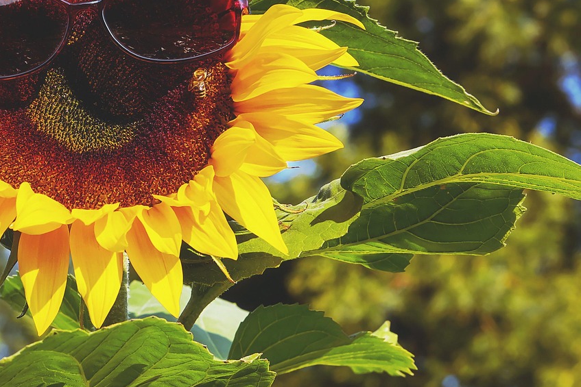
From the lens, the sunflower @ (92, 101) is about fifty-seven centimetres away.
The sunglasses @ (123, 17) has a depth from the camera of fifty-five centimetres.
The straight-line distance between the green leaf @ (368, 41) and pixel (151, 74) is ten centimetres.
The depth of pixel (68, 351) is forty-seven centimetres.
A string stretched from the sunglasses @ (123, 17) to the sunflower @ (92, 101) would measure four centimetres.
